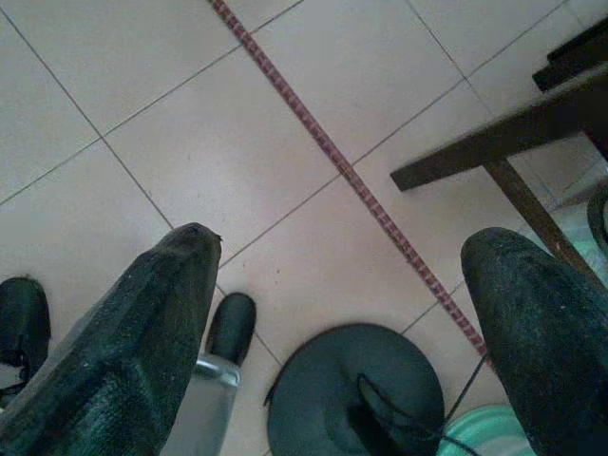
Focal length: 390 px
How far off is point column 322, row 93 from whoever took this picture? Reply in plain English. Maybe 711 mm.
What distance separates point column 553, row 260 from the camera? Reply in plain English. Approximately 77 mm.
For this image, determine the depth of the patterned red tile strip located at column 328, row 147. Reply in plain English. Roughly 700 mm.
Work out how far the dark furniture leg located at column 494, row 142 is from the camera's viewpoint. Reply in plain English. Estimated at 402 mm.
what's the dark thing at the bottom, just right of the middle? it's a round, flat black base with a thin cable over it.
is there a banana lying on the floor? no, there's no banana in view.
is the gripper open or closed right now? it's open
